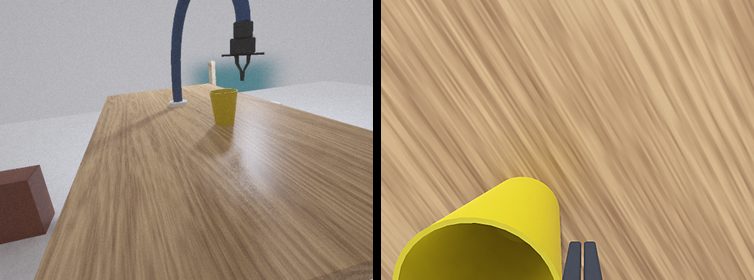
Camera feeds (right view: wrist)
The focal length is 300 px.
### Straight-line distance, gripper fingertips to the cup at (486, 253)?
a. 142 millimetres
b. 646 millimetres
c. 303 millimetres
a

